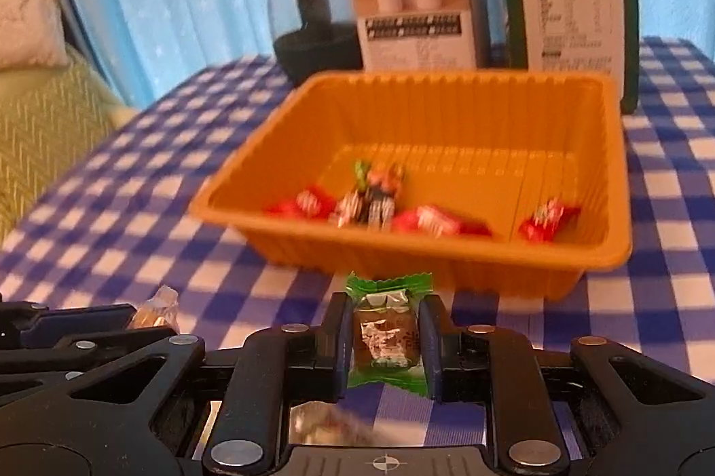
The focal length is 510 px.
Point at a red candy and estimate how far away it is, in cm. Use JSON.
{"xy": [426, 219], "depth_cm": 31.6}
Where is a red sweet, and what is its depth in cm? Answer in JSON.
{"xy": [312, 203], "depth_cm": 36.9}
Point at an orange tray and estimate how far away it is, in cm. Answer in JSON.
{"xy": [486, 146], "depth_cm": 43.5}
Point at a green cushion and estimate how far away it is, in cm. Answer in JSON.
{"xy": [26, 142], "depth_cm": 105.1}
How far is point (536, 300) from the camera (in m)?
0.295
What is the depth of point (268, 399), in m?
0.070
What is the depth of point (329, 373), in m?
0.088
